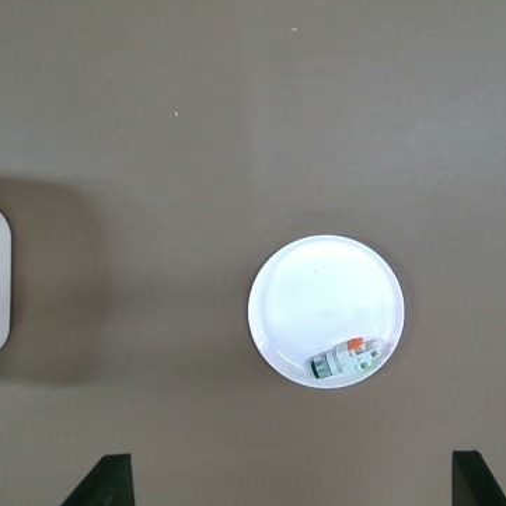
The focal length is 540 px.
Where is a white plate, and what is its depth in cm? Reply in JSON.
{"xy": [323, 292], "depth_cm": 65.2}
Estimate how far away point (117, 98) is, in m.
0.63
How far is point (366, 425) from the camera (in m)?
0.68
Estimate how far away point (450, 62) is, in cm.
61.9
